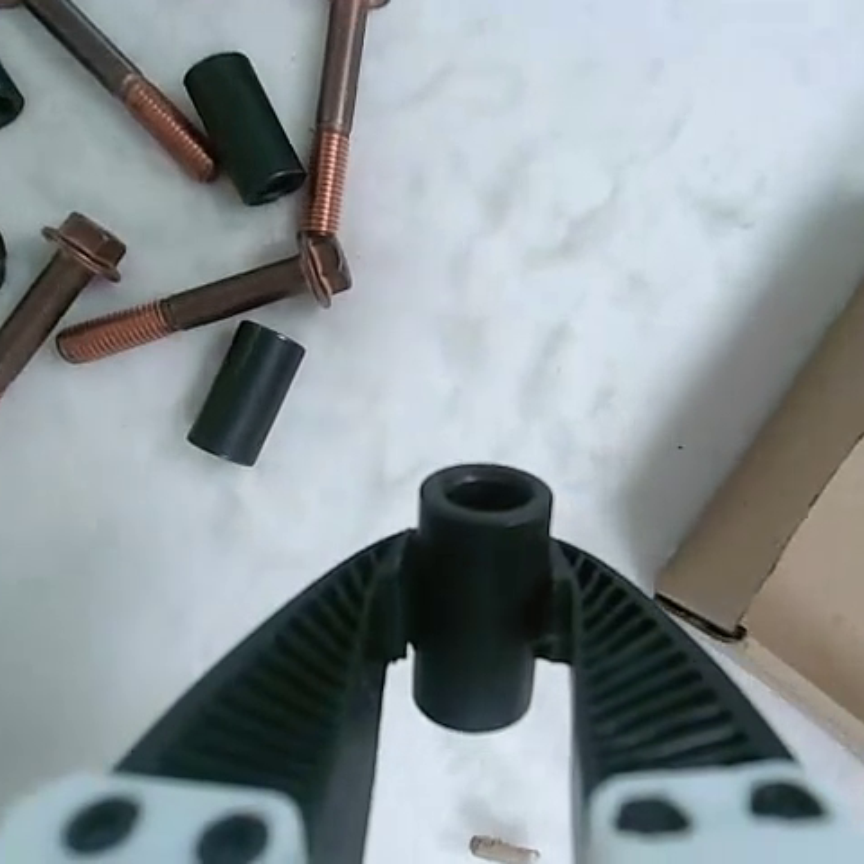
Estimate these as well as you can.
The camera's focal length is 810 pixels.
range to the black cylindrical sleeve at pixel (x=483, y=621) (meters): 0.117
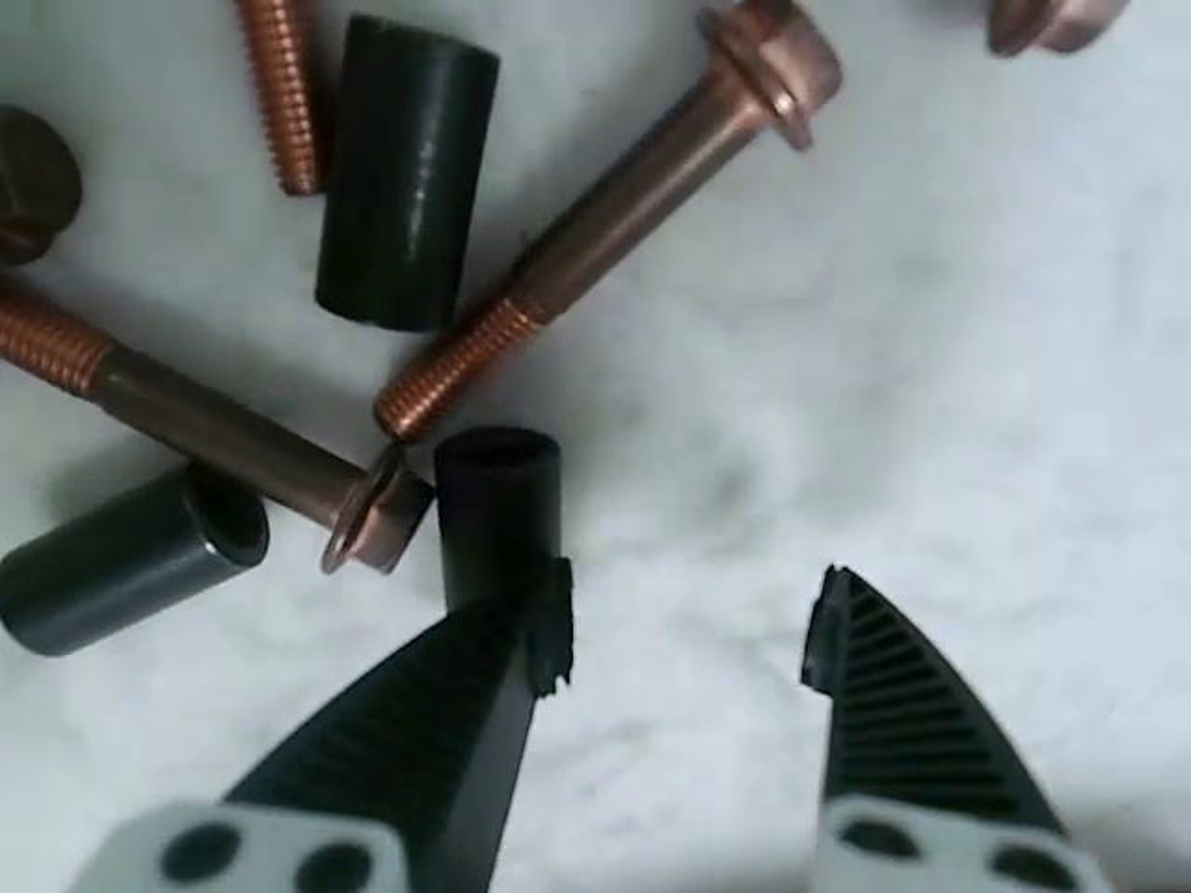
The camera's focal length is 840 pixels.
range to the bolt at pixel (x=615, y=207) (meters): 0.103
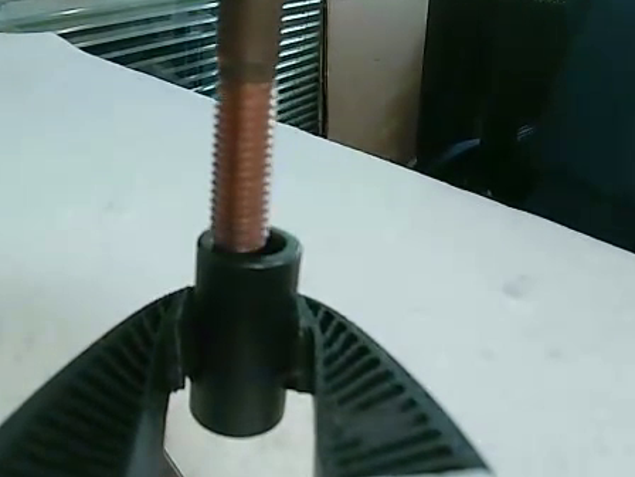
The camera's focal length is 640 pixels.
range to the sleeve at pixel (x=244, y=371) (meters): 0.123
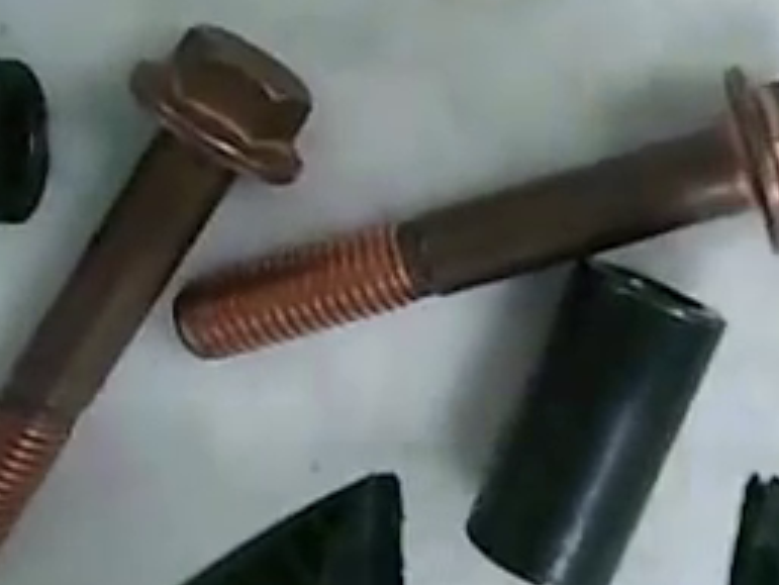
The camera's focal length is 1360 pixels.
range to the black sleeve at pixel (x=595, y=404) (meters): 0.142
